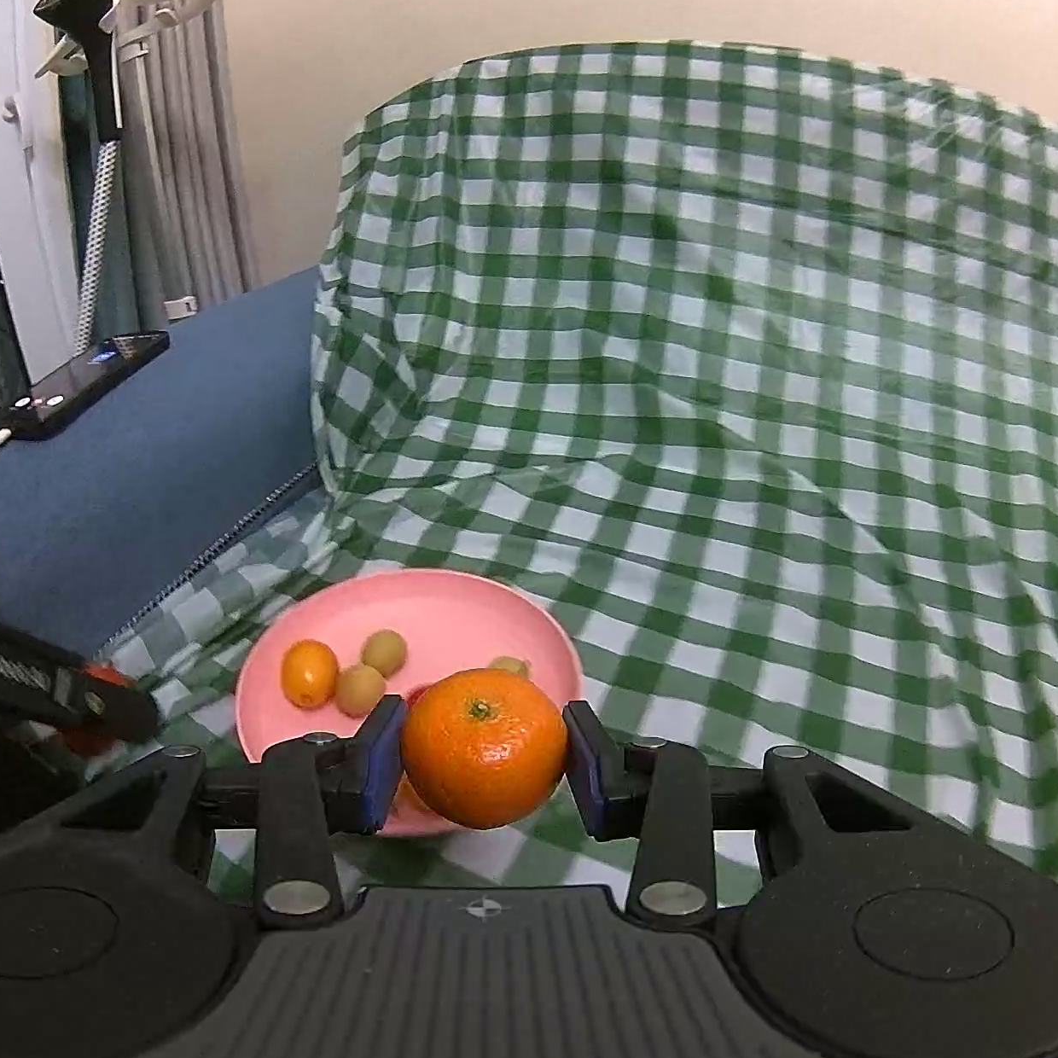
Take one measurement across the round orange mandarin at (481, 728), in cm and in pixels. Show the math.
Actual size ≈ 3.3 cm
Opposite edges: (472, 668), (498, 827)
Apparent size = √((498 − 472)² + (827 − 668)²) = 161 px
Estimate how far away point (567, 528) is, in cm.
50.2
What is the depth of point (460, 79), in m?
0.585
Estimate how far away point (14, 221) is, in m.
0.747
